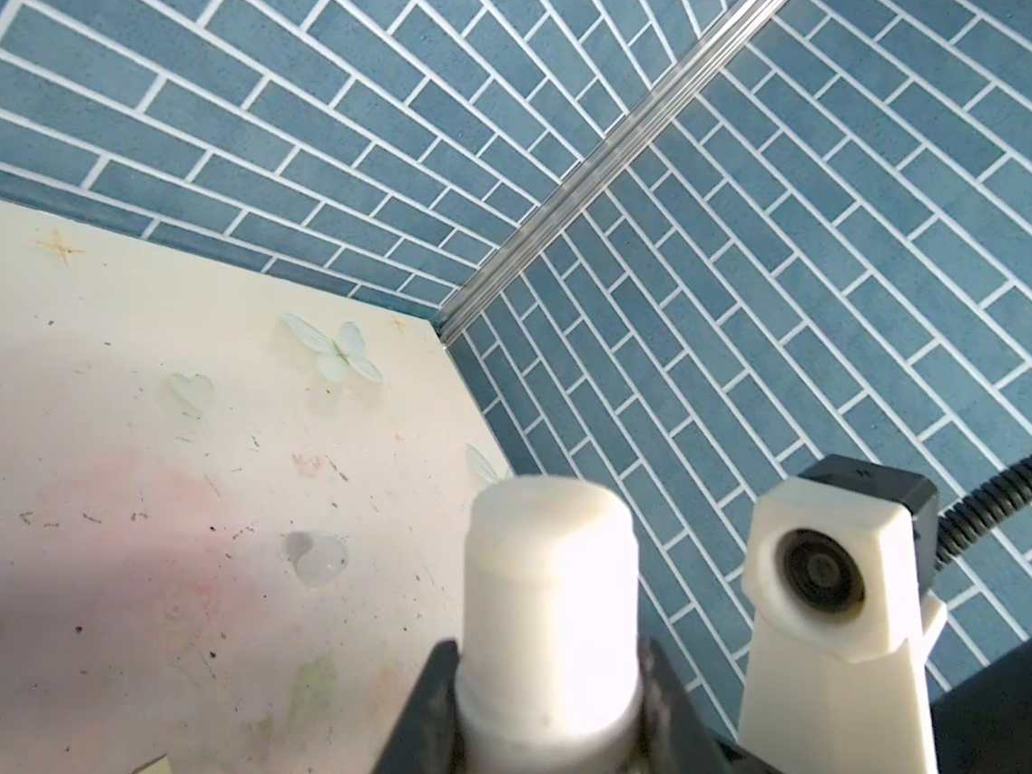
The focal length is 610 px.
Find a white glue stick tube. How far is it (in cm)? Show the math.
Position in the image: (550, 551)
Edge pixels: (461, 641), (635, 641)
Span in pixels = 635 − 461 = 174 px
Physical span ≈ 2.1 cm
Distance = focal length × physical span ÷ span in pixels = 610 × 2.1 ÷ 174 = 7.4 cm
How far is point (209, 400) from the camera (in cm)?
46.4
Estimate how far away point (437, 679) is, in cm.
8.3
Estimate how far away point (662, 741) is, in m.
0.071
